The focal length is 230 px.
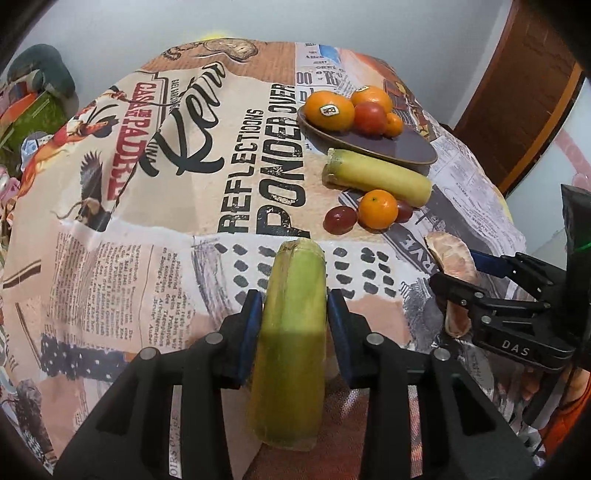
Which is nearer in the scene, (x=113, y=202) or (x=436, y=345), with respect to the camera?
(x=436, y=345)

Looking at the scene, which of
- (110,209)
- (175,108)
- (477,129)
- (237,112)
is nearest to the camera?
(110,209)

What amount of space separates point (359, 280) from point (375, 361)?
0.092 m

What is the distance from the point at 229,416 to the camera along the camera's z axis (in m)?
0.094

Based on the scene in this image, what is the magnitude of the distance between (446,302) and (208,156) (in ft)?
0.849

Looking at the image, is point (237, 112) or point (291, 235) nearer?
point (291, 235)

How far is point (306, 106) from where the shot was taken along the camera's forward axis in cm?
24.2

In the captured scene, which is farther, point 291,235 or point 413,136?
point 413,136

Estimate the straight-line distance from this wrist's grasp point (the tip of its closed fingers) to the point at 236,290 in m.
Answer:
0.040

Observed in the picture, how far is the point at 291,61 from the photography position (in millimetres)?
401

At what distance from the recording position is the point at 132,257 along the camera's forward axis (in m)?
0.129

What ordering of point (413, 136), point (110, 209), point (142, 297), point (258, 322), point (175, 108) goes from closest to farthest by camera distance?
1. point (258, 322)
2. point (142, 297)
3. point (110, 209)
4. point (175, 108)
5. point (413, 136)

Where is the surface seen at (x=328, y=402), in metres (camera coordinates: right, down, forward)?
(0.019, 0.095, 0.105)

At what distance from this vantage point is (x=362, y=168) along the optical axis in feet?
0.639

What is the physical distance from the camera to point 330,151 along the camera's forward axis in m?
0.195

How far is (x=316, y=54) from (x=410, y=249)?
52.3 centimetres

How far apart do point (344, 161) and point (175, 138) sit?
177 mm

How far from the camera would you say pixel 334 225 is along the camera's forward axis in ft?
0.568

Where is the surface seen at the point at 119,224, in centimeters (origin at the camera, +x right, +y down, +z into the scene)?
(-13.6, -1.1, 13.5)

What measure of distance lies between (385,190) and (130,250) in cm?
22.2

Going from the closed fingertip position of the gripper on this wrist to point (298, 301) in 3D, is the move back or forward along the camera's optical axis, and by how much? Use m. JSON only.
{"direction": "back", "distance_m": 0.022}

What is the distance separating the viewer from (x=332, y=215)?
174 millimetres

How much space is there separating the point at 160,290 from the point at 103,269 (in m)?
0.049

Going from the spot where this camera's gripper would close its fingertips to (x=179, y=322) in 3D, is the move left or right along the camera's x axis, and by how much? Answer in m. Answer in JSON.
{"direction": "left", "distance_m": 0.073}

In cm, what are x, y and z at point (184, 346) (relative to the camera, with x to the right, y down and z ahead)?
(-6.8, 6.6, 11.5)

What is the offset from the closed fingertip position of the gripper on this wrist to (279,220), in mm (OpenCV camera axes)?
(-12, -48, 45)

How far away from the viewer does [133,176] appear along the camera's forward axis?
15.5 centimetres
